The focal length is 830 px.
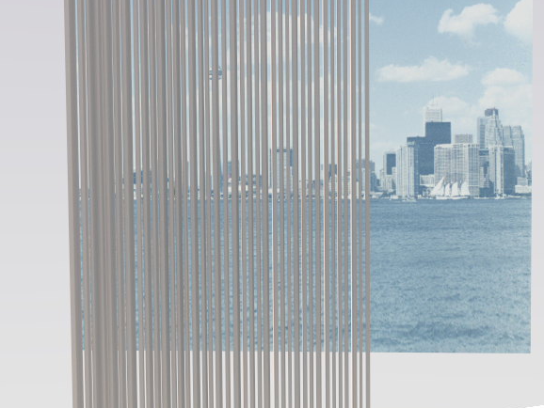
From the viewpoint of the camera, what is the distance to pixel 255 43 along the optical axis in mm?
2920

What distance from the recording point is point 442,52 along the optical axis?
3177cm

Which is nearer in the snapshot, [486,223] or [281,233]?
[281,233]

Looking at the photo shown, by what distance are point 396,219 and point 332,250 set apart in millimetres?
29357

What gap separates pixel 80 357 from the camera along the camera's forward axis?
2.71 meters

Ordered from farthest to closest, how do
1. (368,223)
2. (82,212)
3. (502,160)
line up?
(502,160) > (368,223) > (82,212)

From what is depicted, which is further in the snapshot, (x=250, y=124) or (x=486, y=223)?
(x=486, y=223)

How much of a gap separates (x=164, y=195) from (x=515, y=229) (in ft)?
99.6

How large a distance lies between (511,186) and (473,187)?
142 centimetres

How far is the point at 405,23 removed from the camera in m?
31.9

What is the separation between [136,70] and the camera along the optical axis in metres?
2.75

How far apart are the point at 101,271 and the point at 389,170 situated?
2983 cm

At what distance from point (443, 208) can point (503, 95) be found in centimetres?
481

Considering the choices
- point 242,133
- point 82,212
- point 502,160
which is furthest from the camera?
point 502,160

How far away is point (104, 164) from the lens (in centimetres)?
272

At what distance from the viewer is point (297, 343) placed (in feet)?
9.81

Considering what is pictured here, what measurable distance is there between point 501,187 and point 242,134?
30.0m

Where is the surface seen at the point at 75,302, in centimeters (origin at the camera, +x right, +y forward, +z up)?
(-63, 268, -32)

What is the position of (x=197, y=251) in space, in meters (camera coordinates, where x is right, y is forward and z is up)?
(-0.26, 2.87, -0.16)

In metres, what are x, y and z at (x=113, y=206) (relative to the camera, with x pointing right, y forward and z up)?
(-0.52, 2.76, -0.01)

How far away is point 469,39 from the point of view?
31.7 m

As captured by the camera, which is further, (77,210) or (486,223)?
(486,223)

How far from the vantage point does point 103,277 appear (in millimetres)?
2708
